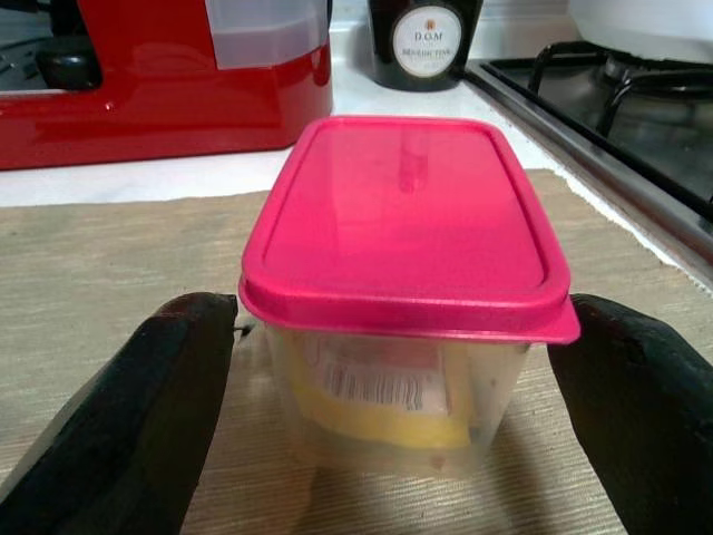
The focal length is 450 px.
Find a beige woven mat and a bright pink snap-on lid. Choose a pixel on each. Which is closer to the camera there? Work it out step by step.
Beige woven mat: at (100, 256), depth ~ 18.5 cm
Bright pink snap-on lid: at (407, 217), depth ~ 9.9 cm
Compare the depths: 9.9 < 18.5
Closer: bright pink snap-on lid
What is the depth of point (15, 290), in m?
0.167
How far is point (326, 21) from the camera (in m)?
0.304
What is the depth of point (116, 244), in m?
0.192
